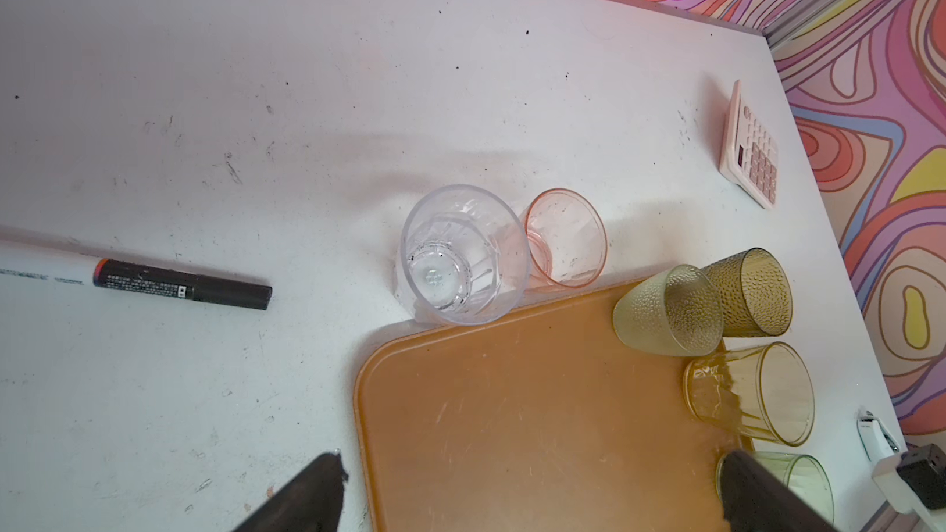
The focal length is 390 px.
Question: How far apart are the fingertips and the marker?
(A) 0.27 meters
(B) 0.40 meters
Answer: A

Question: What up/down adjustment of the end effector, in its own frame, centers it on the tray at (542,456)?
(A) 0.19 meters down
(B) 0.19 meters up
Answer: A

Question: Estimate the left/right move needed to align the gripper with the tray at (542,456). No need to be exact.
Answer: 0.01 meters to the right

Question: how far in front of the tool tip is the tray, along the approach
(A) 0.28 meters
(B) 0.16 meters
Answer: B

